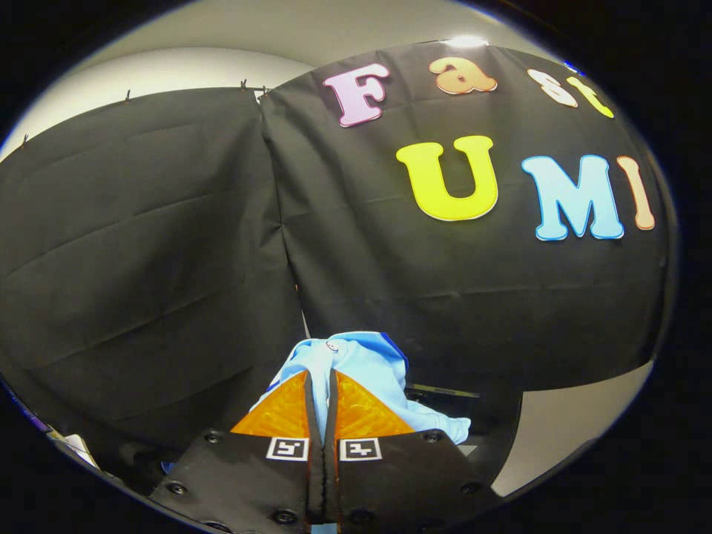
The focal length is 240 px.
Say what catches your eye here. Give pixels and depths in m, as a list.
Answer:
- black wall (143, 244): 0.536 m

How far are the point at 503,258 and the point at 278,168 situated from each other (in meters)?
0.93

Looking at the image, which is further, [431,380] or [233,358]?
[431,380]

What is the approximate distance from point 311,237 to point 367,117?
0.58 m

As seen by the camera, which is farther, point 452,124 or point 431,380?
point 431,380

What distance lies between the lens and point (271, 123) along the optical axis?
857 millimetres

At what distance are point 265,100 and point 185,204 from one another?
0.73 m

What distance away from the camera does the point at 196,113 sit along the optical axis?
2.092ft

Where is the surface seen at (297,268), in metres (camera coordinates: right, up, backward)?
(-0.230, -0.008, -0.933)

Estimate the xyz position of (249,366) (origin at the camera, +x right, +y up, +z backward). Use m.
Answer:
(-0.403, -0.441, -0.801)

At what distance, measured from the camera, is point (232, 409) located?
731 mm

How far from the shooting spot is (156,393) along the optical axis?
51.5 cm

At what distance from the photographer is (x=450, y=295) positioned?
2.641ft

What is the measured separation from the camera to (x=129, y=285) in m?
0.49

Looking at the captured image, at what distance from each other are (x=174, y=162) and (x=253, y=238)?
18.44 inches

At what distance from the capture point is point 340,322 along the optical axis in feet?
3.09

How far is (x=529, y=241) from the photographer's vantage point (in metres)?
0.64
